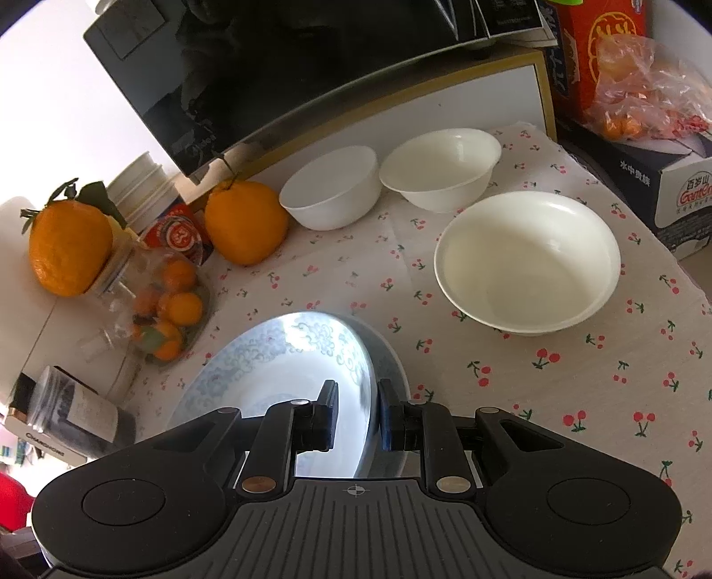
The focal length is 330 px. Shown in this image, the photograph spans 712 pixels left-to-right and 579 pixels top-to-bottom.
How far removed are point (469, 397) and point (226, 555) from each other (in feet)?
0.532

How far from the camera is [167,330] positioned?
11.62 inches

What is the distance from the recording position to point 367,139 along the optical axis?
0.354m

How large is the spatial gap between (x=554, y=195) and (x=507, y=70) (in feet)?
0.798

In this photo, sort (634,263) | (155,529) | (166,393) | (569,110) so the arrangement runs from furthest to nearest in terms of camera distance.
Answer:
(569,110), (166,393), (634,263), (155,529)

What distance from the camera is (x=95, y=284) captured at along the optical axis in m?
0.242

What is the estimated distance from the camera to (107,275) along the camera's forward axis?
248 millimetres

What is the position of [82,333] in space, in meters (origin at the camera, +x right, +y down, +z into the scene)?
(-0.291, 0.028, 0.264)

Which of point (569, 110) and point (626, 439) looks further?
point (569, 110)

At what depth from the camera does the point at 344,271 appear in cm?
28.5

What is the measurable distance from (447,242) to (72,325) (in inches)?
14.70

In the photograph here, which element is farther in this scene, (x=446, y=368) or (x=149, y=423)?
(x=149, y=423)

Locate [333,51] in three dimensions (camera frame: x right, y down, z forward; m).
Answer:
(-0.022, -0.241, 0.245)

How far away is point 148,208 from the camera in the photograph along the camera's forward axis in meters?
0.310

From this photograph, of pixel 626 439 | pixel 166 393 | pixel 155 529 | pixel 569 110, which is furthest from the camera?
pixel 569 110

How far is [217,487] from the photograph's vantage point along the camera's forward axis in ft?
0.173

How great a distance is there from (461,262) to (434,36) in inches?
9.30

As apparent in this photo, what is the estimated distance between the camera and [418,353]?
20.7 centimetres

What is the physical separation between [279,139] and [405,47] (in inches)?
7.46

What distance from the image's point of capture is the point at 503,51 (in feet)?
0.953

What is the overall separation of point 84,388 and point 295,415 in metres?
0.306

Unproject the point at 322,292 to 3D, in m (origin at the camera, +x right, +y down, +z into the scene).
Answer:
(-0.029, -0.013, 0.280)

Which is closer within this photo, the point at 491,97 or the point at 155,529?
the point at 155,529
